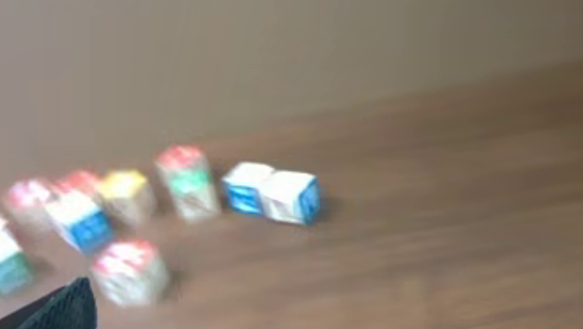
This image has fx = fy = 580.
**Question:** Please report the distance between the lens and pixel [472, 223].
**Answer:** 16.1 inches

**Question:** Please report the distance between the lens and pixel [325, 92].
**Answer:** 24.7 inches

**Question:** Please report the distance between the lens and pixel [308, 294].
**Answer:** 15.4 inches

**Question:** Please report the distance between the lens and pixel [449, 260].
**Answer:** 15.0 inches

